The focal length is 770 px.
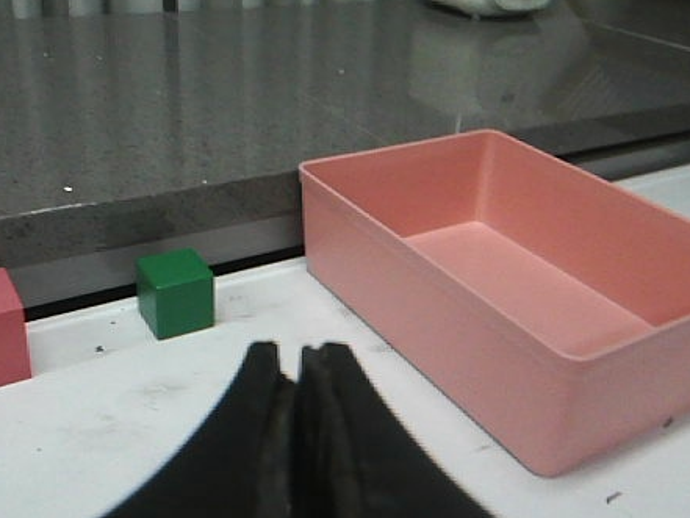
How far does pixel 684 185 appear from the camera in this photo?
38.20 inches

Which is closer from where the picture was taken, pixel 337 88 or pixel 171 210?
pixel 171 210

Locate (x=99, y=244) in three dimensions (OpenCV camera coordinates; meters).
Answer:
(-0.196, -0.011, 0.606)

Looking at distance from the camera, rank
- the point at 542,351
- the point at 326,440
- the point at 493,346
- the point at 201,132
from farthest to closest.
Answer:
the point at 201,132 > the point at 493,346 > the point at 542,351 > the point at 326,440

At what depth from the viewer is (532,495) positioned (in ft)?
1.608

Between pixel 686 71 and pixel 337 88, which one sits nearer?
pixel 337 88

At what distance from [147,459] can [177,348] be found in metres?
0.116

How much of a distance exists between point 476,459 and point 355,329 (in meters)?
0.156

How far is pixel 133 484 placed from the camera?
471 millimetres

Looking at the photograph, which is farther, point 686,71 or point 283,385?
point 686,71

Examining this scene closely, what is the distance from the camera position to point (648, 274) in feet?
2.214

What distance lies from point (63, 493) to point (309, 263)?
30.1 cm

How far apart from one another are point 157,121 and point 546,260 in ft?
1.343

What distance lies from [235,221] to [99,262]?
0.120 m

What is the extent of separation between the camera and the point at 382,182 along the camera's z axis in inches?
28.50

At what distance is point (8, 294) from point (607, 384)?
1.312 ft

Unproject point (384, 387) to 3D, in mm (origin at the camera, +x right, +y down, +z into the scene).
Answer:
(28, 93, 563)

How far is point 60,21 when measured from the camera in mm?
1074

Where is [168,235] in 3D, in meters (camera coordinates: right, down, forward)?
(-0.148, -0.020, 0.637)

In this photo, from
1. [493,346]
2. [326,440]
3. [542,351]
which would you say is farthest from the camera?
[493,346]

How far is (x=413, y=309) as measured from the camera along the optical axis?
564 millimetres

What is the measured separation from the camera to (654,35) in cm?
130.7

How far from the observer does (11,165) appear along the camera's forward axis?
636 mm
